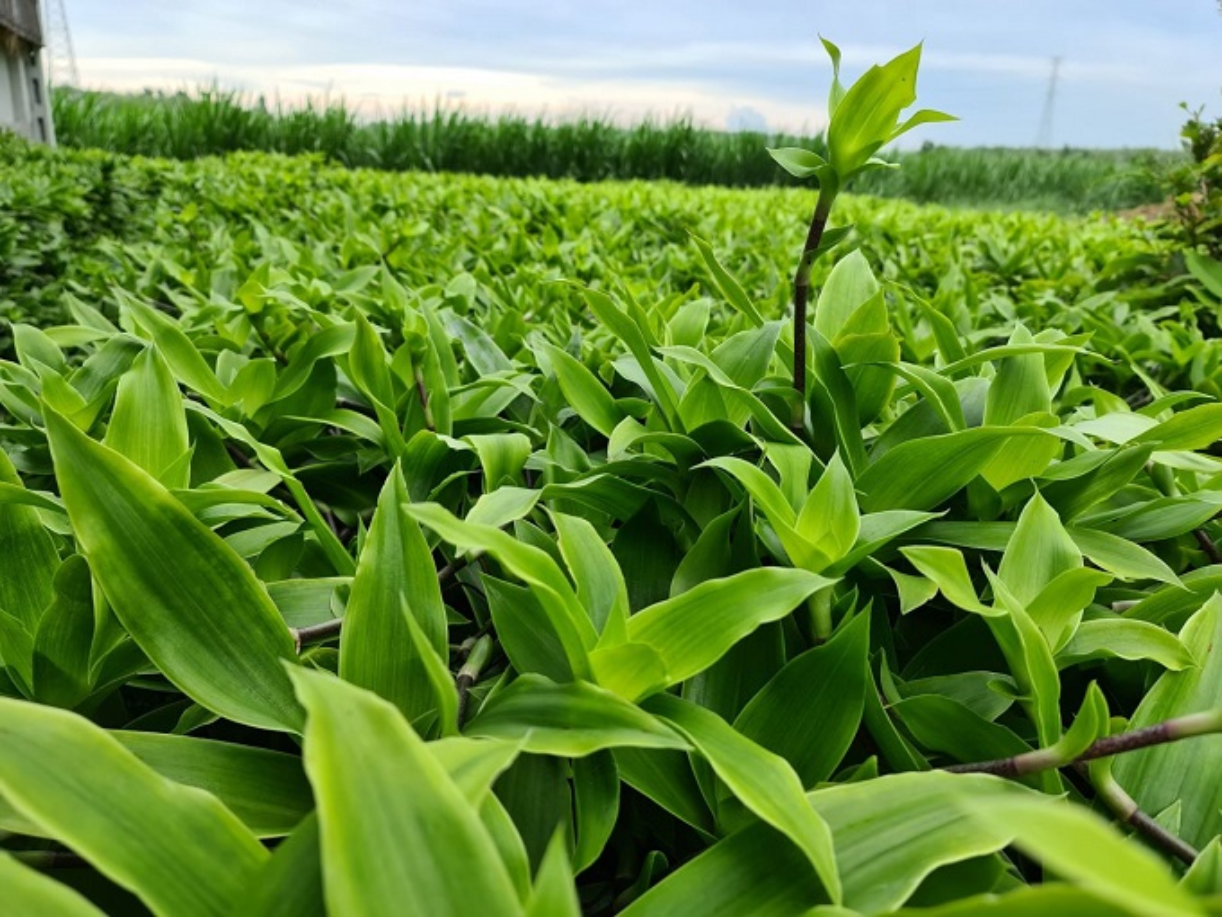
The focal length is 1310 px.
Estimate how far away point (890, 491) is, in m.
0.895
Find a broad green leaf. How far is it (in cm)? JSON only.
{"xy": [177, 585], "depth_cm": 71.4}
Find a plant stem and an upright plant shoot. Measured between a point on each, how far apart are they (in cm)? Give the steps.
Plant stem: pixel (802, 302), depth: about 93.4 cm
Upright plant shoot: pixel (841, 164), depth: about 88.9 cm
Difference across the image: about 9.1 cm
Depth difference = 93.4 - 88.9 = 4.5 cm
Straight-line distance = sqrt(difference across the image^2 + depth difference^2) = sqrt(9.1^2 + 4.5^2) = 10.2 cm
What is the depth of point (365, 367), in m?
1.113
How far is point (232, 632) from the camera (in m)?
0.720
